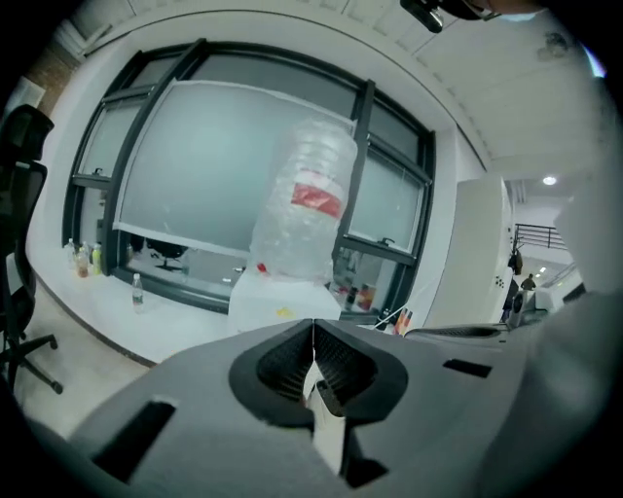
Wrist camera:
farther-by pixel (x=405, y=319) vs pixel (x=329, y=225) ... 60.6 cm
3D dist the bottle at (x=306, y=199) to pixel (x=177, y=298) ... 106.7 cm
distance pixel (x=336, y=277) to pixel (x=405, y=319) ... 67.0 cm
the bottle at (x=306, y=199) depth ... 34.8 cm
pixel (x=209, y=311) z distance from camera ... 81.4 cm
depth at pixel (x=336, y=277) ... 118.8 cm
